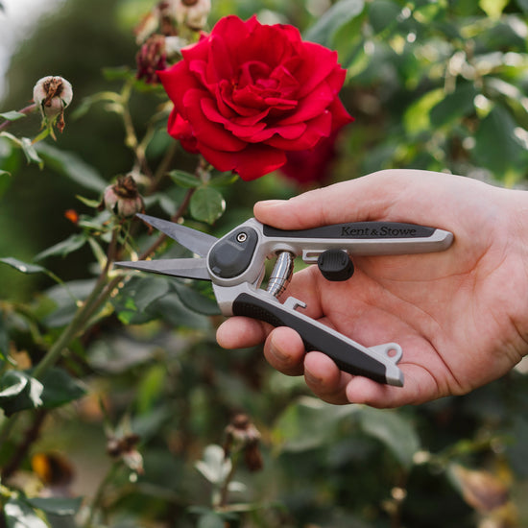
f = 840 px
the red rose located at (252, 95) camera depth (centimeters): 42.7
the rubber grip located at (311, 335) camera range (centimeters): 42.5
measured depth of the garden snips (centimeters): 45.2
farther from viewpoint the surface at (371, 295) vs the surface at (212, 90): surface at (371, 295)
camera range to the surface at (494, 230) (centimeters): 46.0
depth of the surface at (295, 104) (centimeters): 43.2
